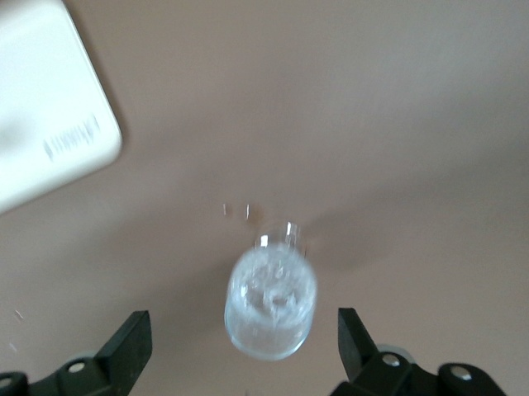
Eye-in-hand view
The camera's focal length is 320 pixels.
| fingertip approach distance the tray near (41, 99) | 28.1 centimeters. |
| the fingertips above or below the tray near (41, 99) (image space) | Below. |
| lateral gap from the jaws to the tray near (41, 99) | Left 28.6 centimeters. |
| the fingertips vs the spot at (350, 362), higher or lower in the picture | Higher. |
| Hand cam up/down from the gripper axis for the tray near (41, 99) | Up. |
